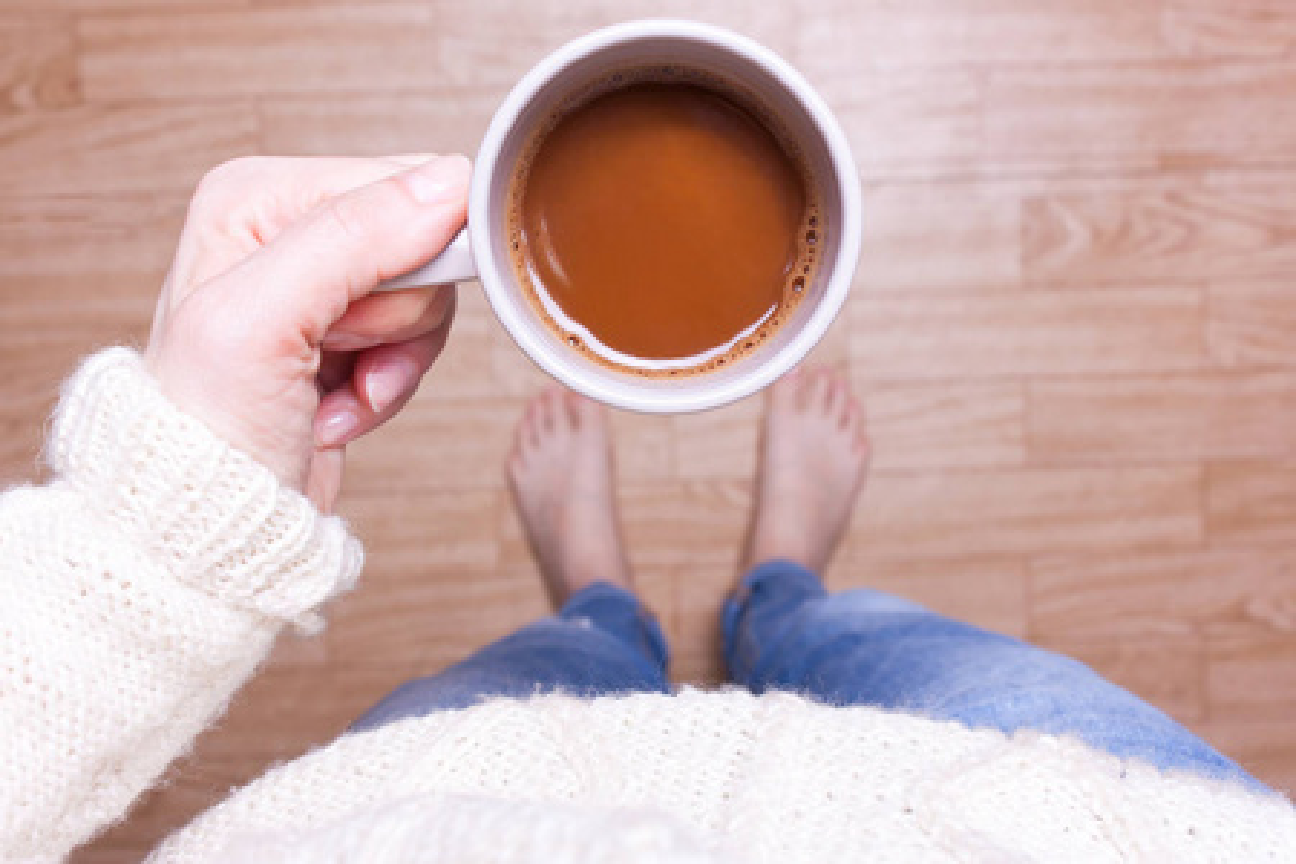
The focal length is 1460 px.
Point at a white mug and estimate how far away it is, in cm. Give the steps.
Position in the image: (591, 67)
Endpoints: (384, 286), (851, 171)
Span in the image = √((851 − 384)² + (286 − 171)²) = 481 px
Actual span ≈ 12.3 cm
Depth = focal length × actual span ÷ span in the image = 1460 × 12.3 ÷ 481 = 37.3 cm
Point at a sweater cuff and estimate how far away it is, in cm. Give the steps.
Position in the image: (197, 496)
Endpoints: (64, 396), (329, 597)
Span in the image = √((329 − 64)² + (597 − 396)²) = 333 px
Actual span ≈ 8.9 cm
Depth = focal length × actual span ÷ span in the image = 1460 × 8.9 ÷ 333 = 39.0 cm
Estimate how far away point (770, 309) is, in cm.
41.8
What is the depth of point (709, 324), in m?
0.424
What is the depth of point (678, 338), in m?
0.422
